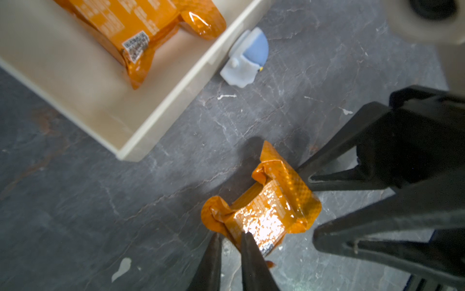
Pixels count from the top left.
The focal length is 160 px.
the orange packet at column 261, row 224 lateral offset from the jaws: 1.8 centimeters right
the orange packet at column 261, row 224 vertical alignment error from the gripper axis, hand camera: 0.4 centimeters up
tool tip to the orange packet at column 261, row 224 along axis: 0.6 centimeters
